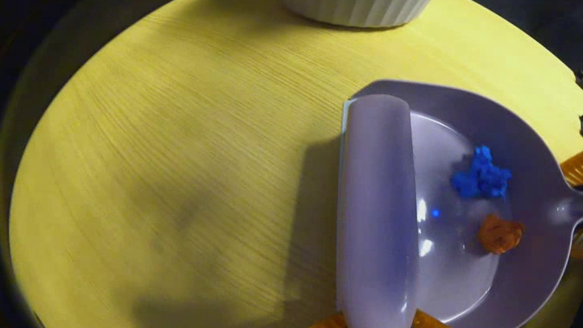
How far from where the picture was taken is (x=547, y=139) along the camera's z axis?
0.500 ft

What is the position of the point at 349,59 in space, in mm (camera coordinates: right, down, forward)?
(46, -112, 219)

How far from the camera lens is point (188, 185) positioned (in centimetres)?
17.8

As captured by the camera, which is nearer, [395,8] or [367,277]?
[367,277]

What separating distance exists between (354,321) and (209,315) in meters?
0.110

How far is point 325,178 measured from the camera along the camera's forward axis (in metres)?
0.171

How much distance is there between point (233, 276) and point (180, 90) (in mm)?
179

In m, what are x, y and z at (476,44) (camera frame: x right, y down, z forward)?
(0.196, -0.173, 0.216)

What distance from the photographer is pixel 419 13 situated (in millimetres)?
212

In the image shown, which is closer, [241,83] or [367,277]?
[367,277]

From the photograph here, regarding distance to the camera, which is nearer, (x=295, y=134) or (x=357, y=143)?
(x=357, y=143)

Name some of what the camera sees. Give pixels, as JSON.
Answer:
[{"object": "small broom", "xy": [377, 207]}]

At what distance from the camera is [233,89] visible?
20.9 cm

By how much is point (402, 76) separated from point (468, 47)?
113 millimetres

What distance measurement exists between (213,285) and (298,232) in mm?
73

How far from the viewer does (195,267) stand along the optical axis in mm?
155

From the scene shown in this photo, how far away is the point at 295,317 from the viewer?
137 millimetres

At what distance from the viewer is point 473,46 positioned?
21.5 centimetres
